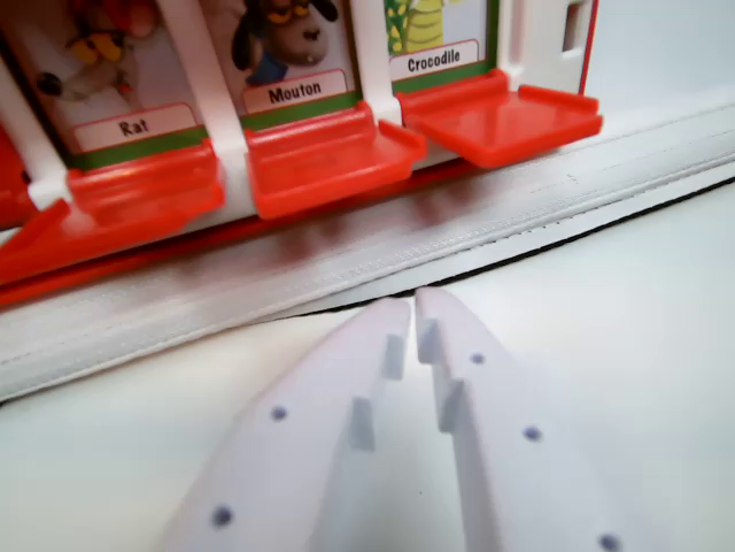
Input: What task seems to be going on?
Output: A gripper seems to be working near a board game with flip-down red flaps, perhaps about to move one.
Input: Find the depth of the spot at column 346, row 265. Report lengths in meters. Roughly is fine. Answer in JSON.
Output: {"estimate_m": 0.10}
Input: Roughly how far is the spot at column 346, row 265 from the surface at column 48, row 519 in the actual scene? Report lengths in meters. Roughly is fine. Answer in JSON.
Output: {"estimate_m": 0.08}
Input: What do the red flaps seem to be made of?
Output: Shiny plastic.
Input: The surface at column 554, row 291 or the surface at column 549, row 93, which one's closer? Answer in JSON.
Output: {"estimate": "surface at column 549, row 93"}
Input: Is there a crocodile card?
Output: Yes, on the right.
